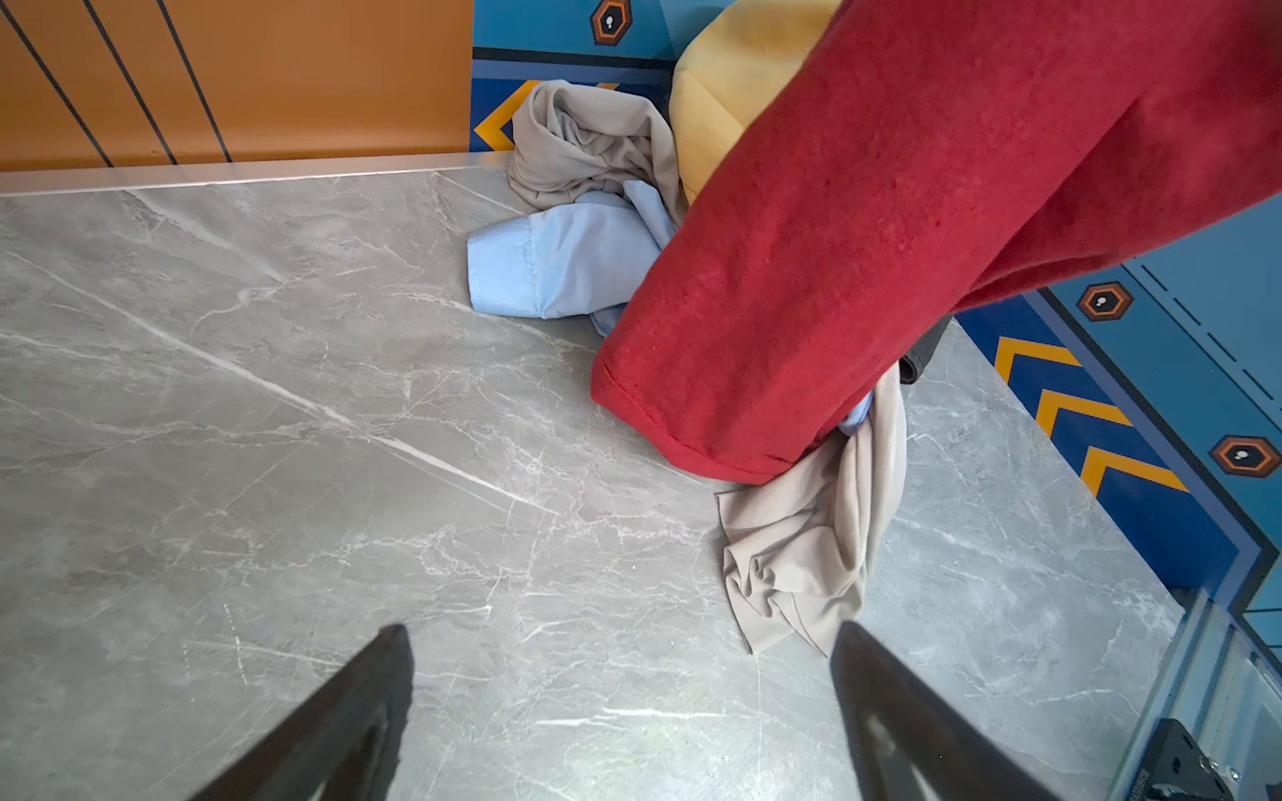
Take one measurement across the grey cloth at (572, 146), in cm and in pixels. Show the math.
Real span ≈ 14.5 cm
Endpoints: (514, 140), (676, 158)
Span in pixels = √((676 - 514)² + (158 - 140)²) = 163 px
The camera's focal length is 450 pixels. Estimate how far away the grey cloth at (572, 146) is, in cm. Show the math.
Distance from the camera = focal length · real span / span in pixels = 450 · 14.5 / 163 = 40.0 cm
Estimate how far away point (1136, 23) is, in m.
0.138
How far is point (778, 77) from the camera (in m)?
0.374
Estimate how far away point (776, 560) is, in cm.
35.1
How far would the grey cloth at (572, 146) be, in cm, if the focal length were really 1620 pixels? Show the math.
Distance from the camera = focal length · real span / span in pixels = 1620 · 14.5 / 163 = 144.1 cm
